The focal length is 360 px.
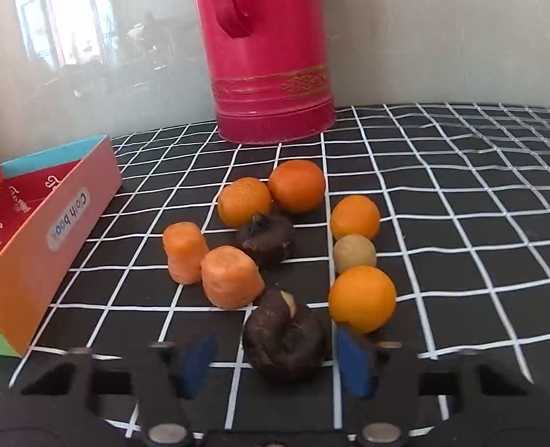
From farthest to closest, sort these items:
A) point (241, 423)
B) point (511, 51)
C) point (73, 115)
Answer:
point (73, 115) → point (511, 51) → point (241, 423)

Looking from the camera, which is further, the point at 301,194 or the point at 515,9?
the point at 515,9

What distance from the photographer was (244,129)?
1.305ft

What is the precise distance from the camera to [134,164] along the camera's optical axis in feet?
1.343

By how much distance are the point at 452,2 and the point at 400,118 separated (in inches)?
8.41

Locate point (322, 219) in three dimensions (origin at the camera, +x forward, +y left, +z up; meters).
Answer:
(0.257, -0.034, 0.003)

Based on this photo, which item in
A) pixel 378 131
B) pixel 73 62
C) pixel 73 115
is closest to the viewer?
pixel 378 131

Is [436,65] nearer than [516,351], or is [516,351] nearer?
[516,351]

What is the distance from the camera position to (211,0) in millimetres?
322

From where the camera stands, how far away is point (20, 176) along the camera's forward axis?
353mm

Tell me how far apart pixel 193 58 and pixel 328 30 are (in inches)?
7.79

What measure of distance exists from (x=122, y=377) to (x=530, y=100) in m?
0.643

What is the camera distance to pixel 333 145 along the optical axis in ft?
1.210

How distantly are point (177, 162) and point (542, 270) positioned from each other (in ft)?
1.184

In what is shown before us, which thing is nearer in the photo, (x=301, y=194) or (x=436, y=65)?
(x=301, y=194)

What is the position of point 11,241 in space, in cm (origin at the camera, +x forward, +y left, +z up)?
(18.1, 16.3, -0.9)

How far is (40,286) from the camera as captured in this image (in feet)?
0.680

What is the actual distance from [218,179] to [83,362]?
0.272m

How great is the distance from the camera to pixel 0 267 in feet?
0.551

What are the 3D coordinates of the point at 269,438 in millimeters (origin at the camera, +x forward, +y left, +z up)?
(54, 1, -36)

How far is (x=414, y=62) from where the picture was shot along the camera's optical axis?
0.462 metres

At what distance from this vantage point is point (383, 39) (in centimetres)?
45.1

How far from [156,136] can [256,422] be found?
44.3 centimetres
